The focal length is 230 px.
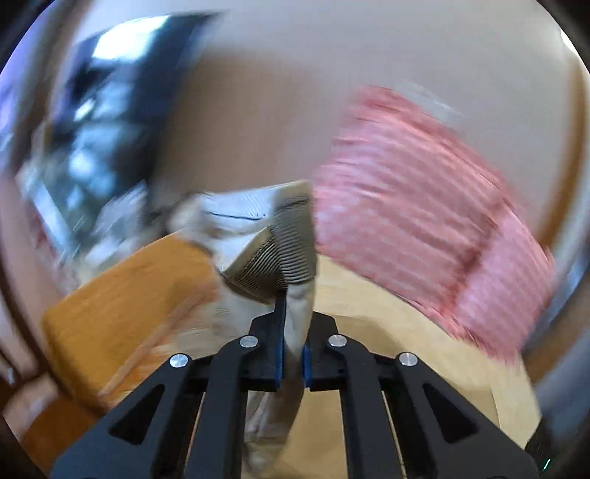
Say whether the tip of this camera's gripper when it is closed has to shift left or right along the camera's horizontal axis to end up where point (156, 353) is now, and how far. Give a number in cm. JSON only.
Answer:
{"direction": "left", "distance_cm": 12.9}

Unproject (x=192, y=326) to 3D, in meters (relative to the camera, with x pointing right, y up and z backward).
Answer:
(-0.105, -0.089, -0.205)

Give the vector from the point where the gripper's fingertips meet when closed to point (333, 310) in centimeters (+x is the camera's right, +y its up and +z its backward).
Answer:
(6.3, -7.8, -21.9)

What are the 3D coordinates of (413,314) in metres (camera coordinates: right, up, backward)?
(0.269, -0.168, -0.445)

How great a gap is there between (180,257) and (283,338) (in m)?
0.25

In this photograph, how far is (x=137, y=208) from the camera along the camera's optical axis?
0.58 meters

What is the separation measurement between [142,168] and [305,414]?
864 mm

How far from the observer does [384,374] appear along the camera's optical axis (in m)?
0.06

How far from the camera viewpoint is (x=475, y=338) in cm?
45.3

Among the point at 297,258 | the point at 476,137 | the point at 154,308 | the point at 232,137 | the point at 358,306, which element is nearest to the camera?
the point at 297,258

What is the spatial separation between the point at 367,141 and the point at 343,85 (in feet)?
0.62

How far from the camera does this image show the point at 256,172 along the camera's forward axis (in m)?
0.67

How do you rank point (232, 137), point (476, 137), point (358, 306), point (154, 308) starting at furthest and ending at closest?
point (232, 137), point (476, 137), point (358, 306), point (154, 308)

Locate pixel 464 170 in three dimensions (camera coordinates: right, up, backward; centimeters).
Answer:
(44.1, 18.2, -44.8)

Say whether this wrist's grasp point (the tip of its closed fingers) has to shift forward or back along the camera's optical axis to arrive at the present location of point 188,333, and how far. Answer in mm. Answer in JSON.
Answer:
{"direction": "forward", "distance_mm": 67}

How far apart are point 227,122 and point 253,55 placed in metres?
0.25

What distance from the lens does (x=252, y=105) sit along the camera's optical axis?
602 mm

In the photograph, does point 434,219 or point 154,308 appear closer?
point 154,308

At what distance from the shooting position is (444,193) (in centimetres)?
45.8

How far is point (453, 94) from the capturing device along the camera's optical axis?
0.43 meters

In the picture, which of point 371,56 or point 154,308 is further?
point 371,56

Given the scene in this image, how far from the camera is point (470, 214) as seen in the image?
1.494ft

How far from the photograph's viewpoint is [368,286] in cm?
47.0

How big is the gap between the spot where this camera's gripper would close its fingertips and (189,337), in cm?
13.6

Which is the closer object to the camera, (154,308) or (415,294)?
(154,308)

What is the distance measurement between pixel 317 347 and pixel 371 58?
0.71 m

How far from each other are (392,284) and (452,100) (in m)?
0.55
